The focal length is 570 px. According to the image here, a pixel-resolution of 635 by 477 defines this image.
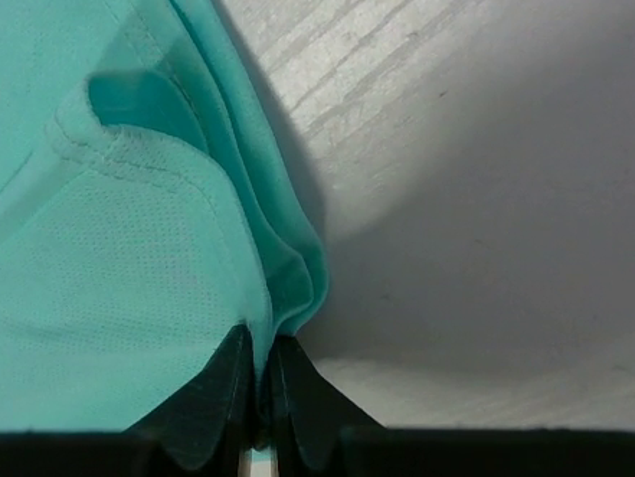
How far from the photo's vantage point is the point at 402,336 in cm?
13.5

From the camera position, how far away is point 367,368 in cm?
14.2

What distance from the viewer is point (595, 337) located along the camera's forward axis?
0.392 ft

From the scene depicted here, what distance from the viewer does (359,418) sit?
0.085m

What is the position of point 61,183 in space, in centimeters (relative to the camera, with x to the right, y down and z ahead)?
(-6.9, -1.5, 14.7)

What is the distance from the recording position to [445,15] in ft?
0.338

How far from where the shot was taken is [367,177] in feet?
0.395

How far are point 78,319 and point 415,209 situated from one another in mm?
109

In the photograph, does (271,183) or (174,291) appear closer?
(271,183)

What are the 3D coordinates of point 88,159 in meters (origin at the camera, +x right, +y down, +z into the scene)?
(-0.058, -0.020, 0.140)

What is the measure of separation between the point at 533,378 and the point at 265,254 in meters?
0.066

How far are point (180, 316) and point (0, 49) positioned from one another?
8.3 cm

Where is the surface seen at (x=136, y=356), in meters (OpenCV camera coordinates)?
(-0.055, 0.036, 0.166)

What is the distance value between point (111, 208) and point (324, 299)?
0.060m

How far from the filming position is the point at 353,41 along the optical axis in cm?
11.0

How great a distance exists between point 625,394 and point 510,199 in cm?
4.9

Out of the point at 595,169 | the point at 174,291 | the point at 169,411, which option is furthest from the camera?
the point at 174,291

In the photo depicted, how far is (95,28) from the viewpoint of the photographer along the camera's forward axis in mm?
127

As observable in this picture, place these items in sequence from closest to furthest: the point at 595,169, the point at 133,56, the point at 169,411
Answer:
the point at 169,411 → the point at 595,169 → the point at 133,56

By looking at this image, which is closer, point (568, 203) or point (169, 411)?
point (169, 411)

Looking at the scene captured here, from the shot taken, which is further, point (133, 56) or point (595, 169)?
point (133, 56)

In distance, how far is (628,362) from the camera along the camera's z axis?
0.392 feet
